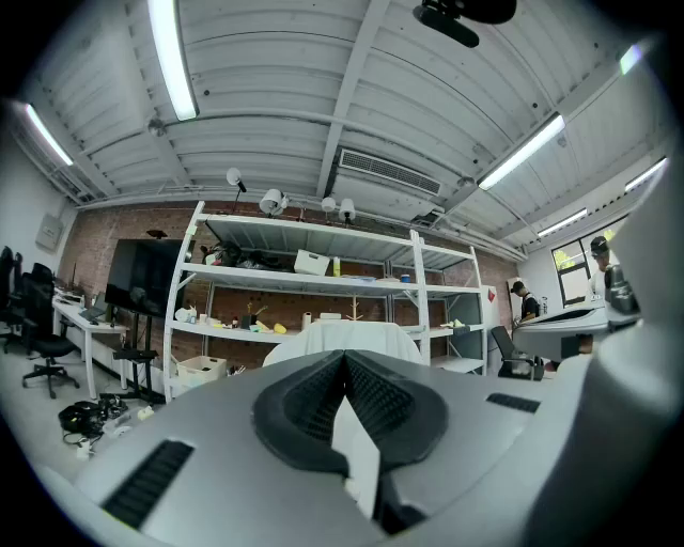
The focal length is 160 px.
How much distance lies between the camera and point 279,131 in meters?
1.264

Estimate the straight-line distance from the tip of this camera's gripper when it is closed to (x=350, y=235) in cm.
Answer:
124.3

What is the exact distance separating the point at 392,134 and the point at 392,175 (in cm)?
43.3

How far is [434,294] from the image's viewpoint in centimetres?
173.6

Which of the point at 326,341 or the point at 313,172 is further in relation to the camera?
the point at 313,172

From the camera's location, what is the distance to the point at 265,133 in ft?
4.106

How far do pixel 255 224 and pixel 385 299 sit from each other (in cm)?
156.5

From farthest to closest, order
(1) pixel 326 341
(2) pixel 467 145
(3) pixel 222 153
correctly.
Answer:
(3) pixel 222 153 → (2) pixel 467 145 → (1) pixel 326 341

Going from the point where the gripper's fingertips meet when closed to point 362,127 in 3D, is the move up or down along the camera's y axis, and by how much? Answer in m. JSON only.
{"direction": "up", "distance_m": 1.264}

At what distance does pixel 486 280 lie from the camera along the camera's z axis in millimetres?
2610

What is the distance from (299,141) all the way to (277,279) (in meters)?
1.471

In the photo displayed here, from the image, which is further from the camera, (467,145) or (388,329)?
(467,145)

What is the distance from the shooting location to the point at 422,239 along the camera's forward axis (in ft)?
5.162

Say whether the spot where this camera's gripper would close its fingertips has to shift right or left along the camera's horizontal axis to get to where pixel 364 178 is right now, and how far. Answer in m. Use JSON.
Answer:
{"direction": "right", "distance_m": 0.243}

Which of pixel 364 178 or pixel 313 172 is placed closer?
pixel 364 178

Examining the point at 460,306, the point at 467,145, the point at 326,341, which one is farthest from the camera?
the point at 460,306

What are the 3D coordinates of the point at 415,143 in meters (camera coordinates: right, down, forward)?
(0.771, -1.371, 1.347)

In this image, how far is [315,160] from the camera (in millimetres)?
1644

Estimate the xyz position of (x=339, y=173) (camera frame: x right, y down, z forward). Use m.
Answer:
(-0.029, -1.049, 1.537)

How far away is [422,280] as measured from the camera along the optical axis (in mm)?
1347

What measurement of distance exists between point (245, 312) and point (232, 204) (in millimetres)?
1382

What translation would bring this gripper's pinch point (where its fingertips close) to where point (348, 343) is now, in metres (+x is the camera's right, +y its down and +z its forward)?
(0.009, 0.121, 0.271)

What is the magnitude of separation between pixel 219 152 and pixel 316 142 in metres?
1.172

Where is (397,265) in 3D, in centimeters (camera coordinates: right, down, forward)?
(72.2, -10.2, 205.7)

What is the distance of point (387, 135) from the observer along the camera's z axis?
3.673 ft

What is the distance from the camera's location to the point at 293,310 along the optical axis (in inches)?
63.54

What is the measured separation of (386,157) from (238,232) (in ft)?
5.702
